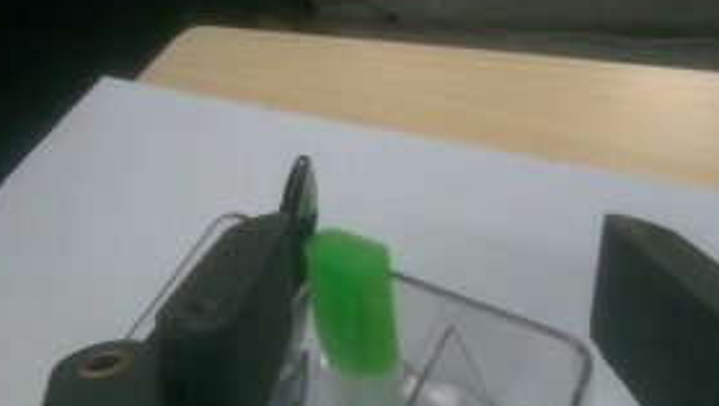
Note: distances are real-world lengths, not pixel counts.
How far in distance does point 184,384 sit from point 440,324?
4.18 inches

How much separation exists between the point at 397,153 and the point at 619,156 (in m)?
0.123

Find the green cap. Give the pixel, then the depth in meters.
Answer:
(347, 298), 0.141 meters

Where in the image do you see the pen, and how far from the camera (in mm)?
(298, 192), 144 mm

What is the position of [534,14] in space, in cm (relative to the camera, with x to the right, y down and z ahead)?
(45.4, -48.8, 143.8)

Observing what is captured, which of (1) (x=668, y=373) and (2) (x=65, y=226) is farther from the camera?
(2) (x=65, y=226)

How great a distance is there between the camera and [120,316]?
325 mm

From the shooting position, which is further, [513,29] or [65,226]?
[513,29]

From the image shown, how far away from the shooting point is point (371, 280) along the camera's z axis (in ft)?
0.457

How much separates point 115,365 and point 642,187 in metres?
0.254

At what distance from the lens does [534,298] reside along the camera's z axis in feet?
0.807

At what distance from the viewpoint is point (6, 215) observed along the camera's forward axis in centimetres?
42.3

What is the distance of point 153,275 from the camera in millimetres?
337

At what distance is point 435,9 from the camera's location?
5.238 ft

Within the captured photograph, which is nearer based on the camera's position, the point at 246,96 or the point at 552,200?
the point at 552,200

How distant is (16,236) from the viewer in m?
0.403

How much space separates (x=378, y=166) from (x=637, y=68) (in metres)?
0.168

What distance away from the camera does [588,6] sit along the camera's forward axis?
1386mm

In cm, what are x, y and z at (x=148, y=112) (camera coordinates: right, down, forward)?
(-16.1, -6.9, 44.4)
